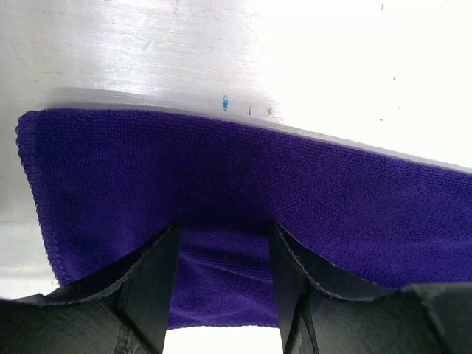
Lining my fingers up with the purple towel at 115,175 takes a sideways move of 48 millimetres to the left.
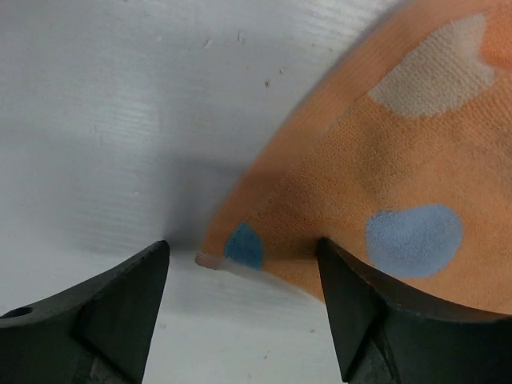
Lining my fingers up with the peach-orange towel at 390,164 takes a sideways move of 63 millimetres to the right.
